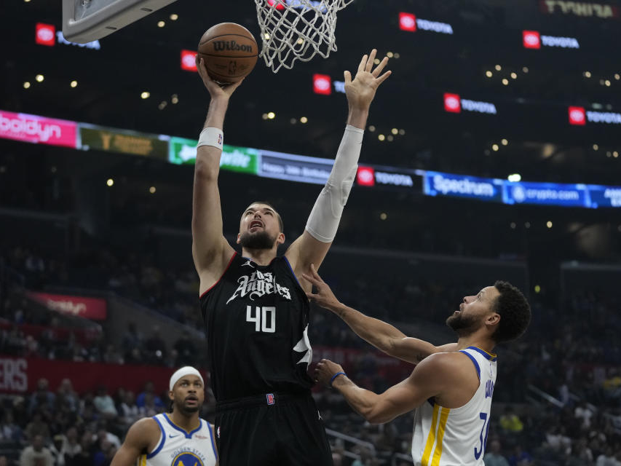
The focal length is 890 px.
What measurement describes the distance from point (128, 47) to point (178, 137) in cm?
295

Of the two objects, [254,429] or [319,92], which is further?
[319,92]

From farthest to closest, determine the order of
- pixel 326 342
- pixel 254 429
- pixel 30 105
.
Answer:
1. pixel 30 105
2. pixel 326 342
3. pixel 254 429

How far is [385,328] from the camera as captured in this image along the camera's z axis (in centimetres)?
465

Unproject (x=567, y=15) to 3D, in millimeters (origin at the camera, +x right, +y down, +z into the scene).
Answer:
(9763, -8256, 33781)

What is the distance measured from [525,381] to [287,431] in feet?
63.8

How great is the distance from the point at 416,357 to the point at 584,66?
30854mm

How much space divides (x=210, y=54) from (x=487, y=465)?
1177 cm

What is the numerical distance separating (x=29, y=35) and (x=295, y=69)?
788 cm

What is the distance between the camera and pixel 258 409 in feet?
12.6

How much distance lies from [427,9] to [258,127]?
23.6 feet

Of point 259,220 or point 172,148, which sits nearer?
point 259,220

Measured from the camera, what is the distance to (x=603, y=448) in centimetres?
1748

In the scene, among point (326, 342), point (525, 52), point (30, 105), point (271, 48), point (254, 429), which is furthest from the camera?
point (525, 52)

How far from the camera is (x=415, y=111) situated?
30.4 meters

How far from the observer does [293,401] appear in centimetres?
391

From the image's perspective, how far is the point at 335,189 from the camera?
4.18 m

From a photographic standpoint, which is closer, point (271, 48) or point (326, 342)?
point (271, 48)

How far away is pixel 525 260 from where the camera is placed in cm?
3467

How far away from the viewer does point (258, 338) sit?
12.9 ft

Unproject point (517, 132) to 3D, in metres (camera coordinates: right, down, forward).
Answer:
(7.42, -3.58, 31.81)

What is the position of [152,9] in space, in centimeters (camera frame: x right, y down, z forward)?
(-82, -116, 457)

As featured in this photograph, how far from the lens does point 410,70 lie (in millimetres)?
31957
